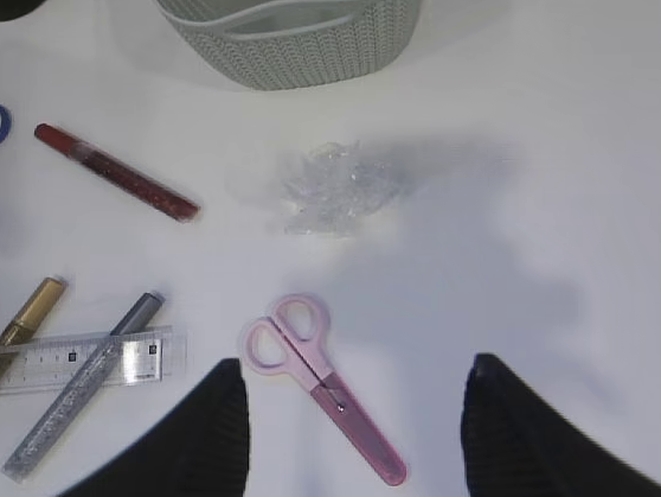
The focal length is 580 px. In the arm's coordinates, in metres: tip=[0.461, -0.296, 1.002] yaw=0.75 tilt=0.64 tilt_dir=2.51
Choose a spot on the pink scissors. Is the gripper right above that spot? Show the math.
Pink scissors: at (320, 387)
Going straight down, the gripper lands at: (398, 368)
Gap right in the image ≈ -0.045 m
Gap up in the image ≈ -0.010 m
Image right, in the arm's axes = (cos(yaw), sin(yaw)) = (cos(0.75), sin(0.75)) = (0.732, 0.682)
Image up, in the arm's axes = (-sin(yaw), cos(yaw)) = (-0.682, 0.732)
Move = gap right * image right + gap up * image up = -0.045 * (0.732, 0.682) + (-0.010) * (-0.682, 0.732) = (-0.026, -0.038) m
Target = tip + move = (0.461, -0.296) + (-0.026, -0.038) = (0.435, -0.334) m
Length of the move = sqrt((-0.026)^2 + (-0.038)^2) = 0.046 m
Lined up (within 0.02 m)? 0.046 >= 0.02, so no
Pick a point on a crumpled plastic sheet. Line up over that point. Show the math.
Crumpled plastic sheet: at (333, 190)
Going straight down, the gripper lands at: (398, 368)
Gap right in the image ≈ -0.039 m
Gap up in the image ≈ 0.111 m
Image right, in the arm's axes = (cos(yaw), sin(yaw)) = (cos(0.75), sin(0.75)) = (0.732, 0.682)
Image up, in the arm's axes = (-sin(yaw), cos(yaw)) = (-0.682, 0.732)
Move = gap right * image right + gap up * image up = -0.039 * (0.732, 0.682) + 0.111 * (-0.682, 0.732) = (-0.104, 0.055) m
Target = tip + move = (0.461, -0.296) + (-0.104, 0.055) = (0.357, -0.241) m
Length of the move = sqrt((-0.104)^2 + 0.055^2) = 0.118 m
Already lined up (within 0.02 m)? 0.118 >= 0.02, so no
